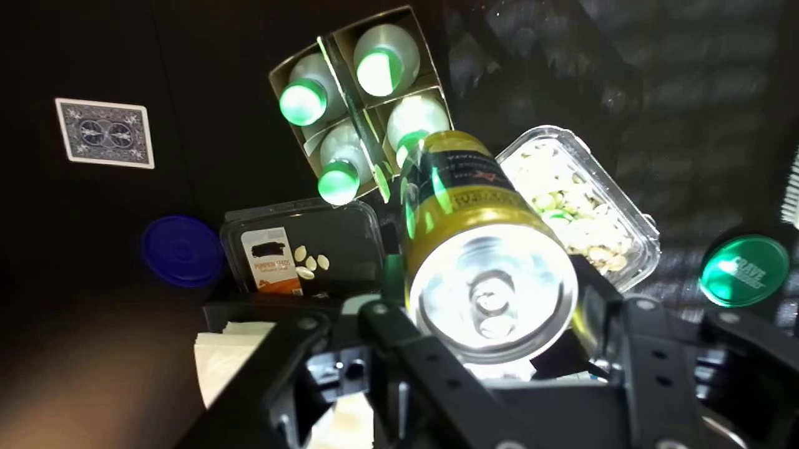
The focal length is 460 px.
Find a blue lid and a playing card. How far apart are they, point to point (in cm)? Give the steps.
Blue lid: at (181, 250), depth ≈ 51.7 cm
Playing card: at (103, 126), depth ≈ 46.6 cm
Offset in the image plane ≈ 14.0 cm
Depth offset = 51.7 - 46.6 = 5.1 cm
Total distance = sqrt(offset in the image plane^2 + depth offset^2) = sqrt(14.0^2 + 5.1^2) = 14.9 cm
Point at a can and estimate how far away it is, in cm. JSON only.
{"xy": [492, 278], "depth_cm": 14.4}
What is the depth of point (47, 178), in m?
0.49
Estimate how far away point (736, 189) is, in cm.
45.8
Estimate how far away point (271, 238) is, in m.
0.50
